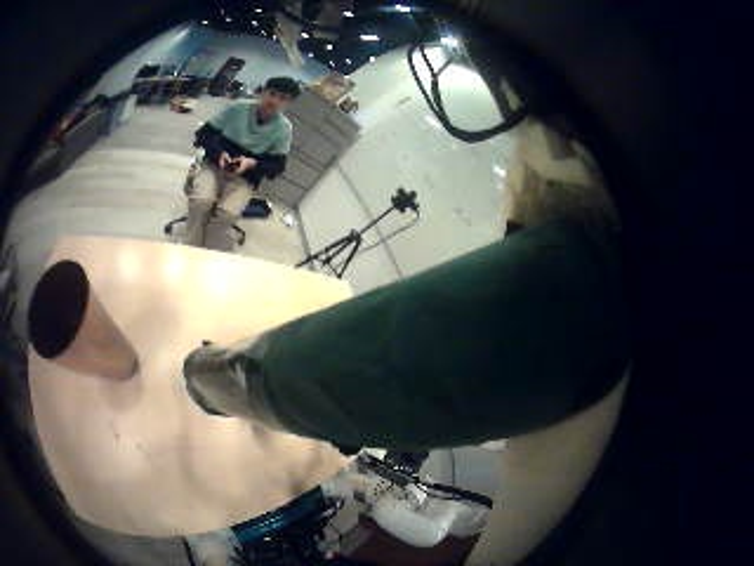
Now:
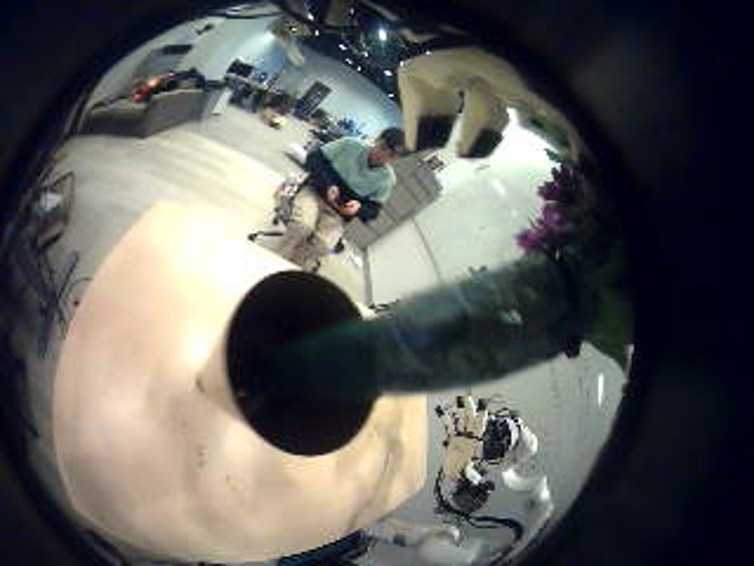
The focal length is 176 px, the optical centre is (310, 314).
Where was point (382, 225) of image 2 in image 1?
[308, 178]
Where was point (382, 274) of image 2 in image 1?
[314, 226]
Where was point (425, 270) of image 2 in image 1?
[353, 210]
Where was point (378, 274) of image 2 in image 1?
[310, 227]
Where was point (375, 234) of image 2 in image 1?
[303, 189]
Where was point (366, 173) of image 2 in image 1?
[257, 129]
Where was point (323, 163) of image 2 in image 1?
[213, 134]
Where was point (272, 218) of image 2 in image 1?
[185, 203]
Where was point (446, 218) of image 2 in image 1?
[368, 156]
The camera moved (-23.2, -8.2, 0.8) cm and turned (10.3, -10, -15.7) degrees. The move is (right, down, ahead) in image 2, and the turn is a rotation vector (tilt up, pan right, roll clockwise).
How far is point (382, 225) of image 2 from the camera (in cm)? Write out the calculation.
Match in image 1: (308, 178)
Lens distortion: too large to triangulate
Estimated depth: about 204.8 cm
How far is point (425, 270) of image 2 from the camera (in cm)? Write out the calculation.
Match in image 1: (353, 210)
Lens distortion: too large to triangulate
Estimated depth: about 150.6 cm
